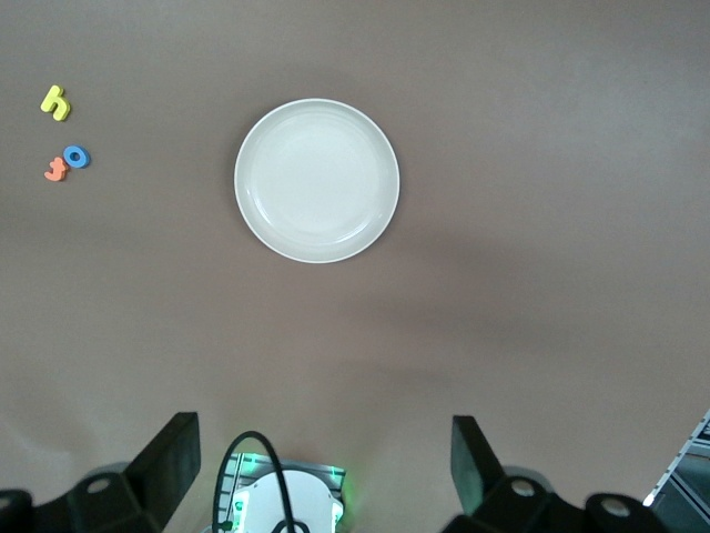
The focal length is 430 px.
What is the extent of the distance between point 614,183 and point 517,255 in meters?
0.155

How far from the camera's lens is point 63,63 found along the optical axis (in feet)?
1.557

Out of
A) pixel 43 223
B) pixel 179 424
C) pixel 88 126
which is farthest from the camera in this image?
pixel 43 223

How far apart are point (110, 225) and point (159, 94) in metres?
0.177

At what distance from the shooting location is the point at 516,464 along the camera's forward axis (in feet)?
2.392

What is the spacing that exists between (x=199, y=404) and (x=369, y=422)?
10.38 inches

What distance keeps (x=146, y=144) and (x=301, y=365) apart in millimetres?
359

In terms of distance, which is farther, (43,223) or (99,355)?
(99,355)

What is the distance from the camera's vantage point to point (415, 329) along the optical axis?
2.050 feet

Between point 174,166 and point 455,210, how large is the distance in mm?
359

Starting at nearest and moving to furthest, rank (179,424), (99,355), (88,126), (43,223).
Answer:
(179,424)
(88,126)
(43,223)
(99,355)

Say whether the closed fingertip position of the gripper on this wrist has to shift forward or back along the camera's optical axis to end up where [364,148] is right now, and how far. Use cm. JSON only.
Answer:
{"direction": "forward", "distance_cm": 35.8}

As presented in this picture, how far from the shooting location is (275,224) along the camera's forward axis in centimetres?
55.0

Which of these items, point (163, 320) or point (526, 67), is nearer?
point (526, 67)

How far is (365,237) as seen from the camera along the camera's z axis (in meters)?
0.555

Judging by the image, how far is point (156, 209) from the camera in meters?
0.540

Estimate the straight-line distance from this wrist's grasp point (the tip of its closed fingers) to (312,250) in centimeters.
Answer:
40.8

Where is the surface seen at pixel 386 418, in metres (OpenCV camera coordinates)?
(0.046, 0.237, 0.678)

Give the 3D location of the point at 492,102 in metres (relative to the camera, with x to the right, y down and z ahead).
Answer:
(0.163, -0.202, 0.520)

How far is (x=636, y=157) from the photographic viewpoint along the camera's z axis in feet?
1.825

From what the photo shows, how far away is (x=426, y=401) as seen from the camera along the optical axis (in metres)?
0.671

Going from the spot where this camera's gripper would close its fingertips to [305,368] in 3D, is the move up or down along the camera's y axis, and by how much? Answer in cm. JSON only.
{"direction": "down", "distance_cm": 8.8}

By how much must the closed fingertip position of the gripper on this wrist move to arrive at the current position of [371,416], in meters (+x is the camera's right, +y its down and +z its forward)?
(0.032, 0.174, 0.511)

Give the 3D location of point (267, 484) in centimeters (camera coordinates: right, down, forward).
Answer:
(-14.4, 34.6, 68.3)

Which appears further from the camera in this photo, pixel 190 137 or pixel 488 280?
pixel 488 280

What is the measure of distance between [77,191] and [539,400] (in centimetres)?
72.6

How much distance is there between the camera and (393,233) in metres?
0.572
